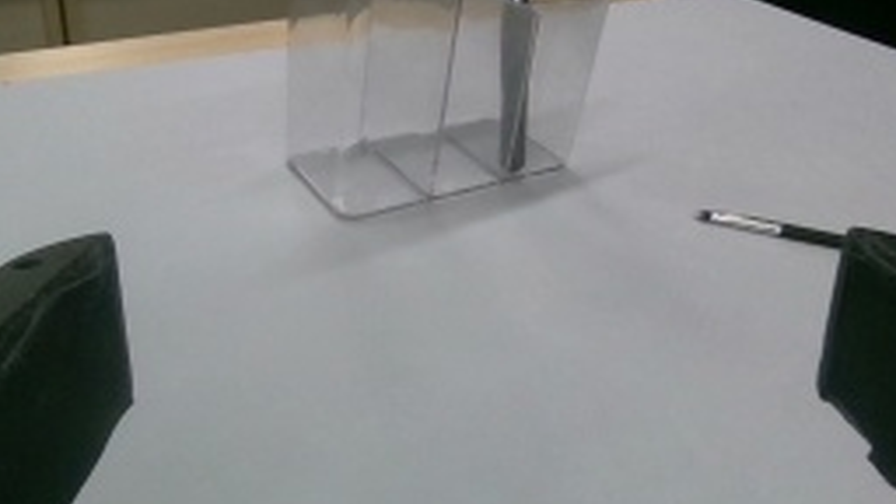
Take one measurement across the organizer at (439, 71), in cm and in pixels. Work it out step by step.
True span ≈ 13.2 cm
Edge pixels: (288, 71), (589, 71)
Span in pixels = 589 − 288 = 301 px
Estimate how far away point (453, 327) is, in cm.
26.2
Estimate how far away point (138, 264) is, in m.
0.274
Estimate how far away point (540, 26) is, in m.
0.308
